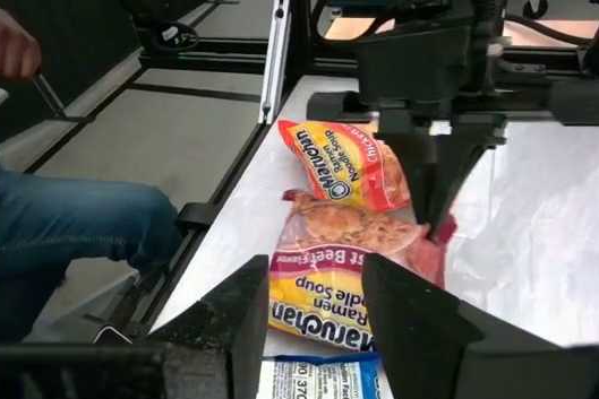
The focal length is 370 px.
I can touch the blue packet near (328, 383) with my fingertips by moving 0.8 in to the right, 4.7 in down and 2.8 in forward.
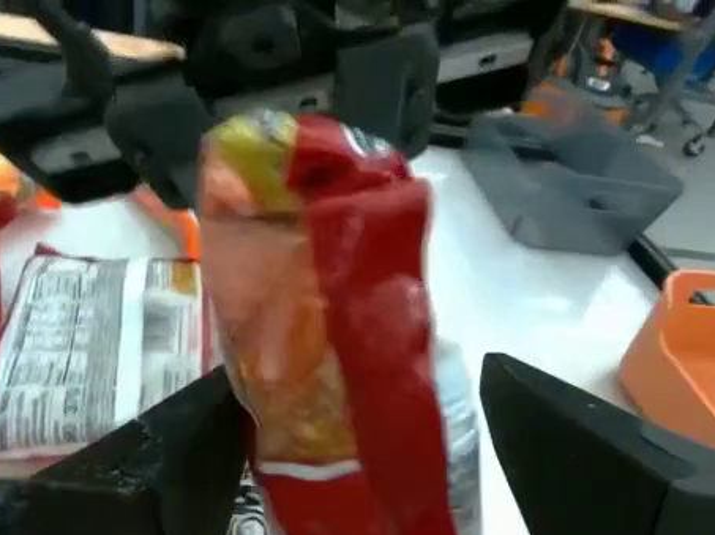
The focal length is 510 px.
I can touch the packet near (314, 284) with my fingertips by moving 0.4 in to the left, 1.2 in up and 1.1 in back.
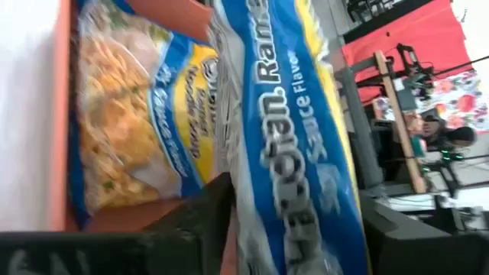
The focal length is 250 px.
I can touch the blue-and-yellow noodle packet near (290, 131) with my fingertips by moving 0.1 in to the right, 1.3 in up and 1.0 in back.
